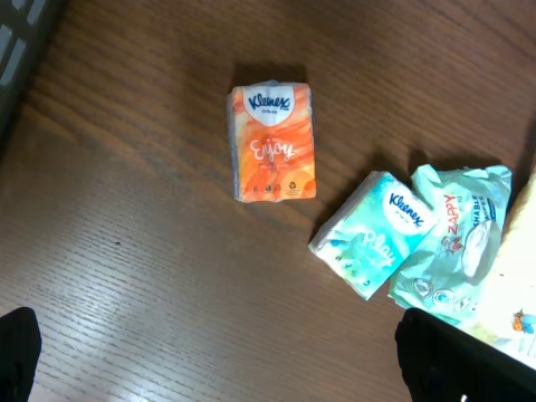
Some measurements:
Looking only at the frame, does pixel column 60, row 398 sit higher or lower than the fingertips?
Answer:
Lower.
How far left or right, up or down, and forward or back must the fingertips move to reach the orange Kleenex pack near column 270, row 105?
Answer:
Right 0.036 meters; up 0.026 meters; forward 0.163 meters.
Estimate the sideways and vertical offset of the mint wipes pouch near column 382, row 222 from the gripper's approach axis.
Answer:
Right 0.111 meters; down 0.045 meters.
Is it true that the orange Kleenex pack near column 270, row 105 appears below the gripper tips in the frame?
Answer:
No.
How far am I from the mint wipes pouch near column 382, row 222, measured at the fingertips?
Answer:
Around 0.182 meters.
